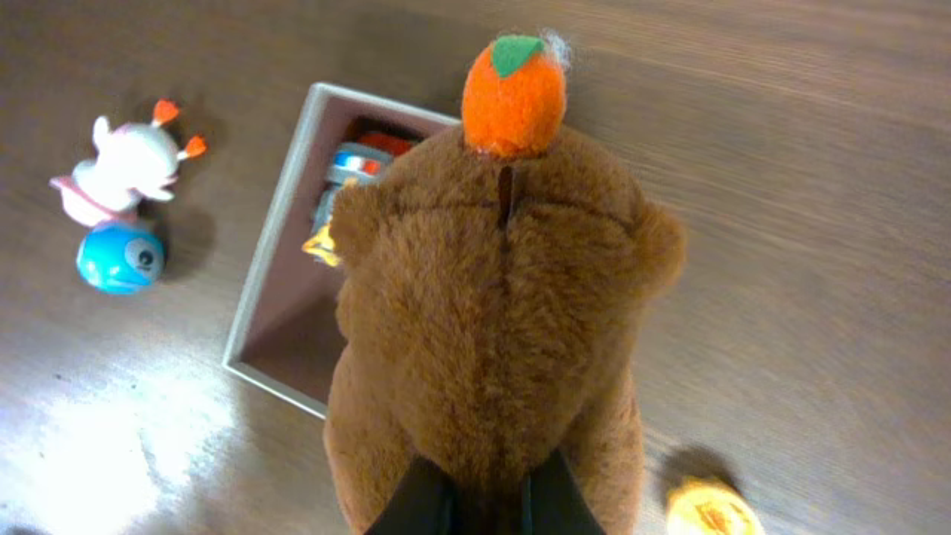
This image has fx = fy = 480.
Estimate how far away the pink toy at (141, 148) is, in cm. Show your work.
Actual span ≈ 12.8 cm
Endpoints: (84, 225), (174, 105)
Span in the image = √((174 - 84)² + (225 - 105)²) = 150 px
Depth = focal length · actual span / span in the image = 480 · 12.8 / 150 = 41.0 cm
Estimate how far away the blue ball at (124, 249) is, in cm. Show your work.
Actual span ≈ 5.9 cm
Endpoints: (104, 291), (136, 226)
Span in the image = √((136 - 104)² + (291 - 226)²) = 72 px
Depth = focal length · actual span / span in the image = 480 · 5.9 / 72 = 39.3 cm
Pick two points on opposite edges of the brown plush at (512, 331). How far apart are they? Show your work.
Actual span ≈ 5.3 cm
Endpoints: (340, 326), (635, 336)
Span in the image = √((635 - 340)² + (336 - 326)²) = 295 px
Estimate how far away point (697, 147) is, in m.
0.333
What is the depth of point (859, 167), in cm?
30.8
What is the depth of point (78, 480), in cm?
44.7
